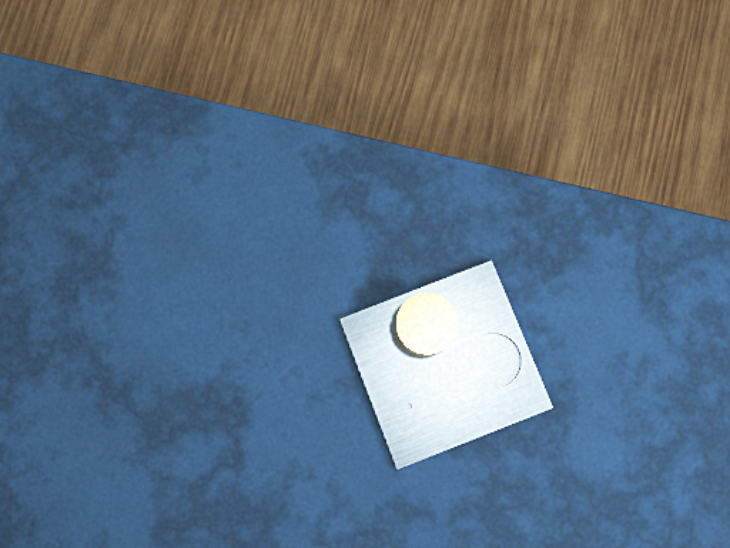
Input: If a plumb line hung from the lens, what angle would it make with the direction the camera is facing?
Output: 9 degrees.
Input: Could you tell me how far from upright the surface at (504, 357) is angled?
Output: 90 degrees.
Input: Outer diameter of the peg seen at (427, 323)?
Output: 5 cm.
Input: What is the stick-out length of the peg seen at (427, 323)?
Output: 3 cm.
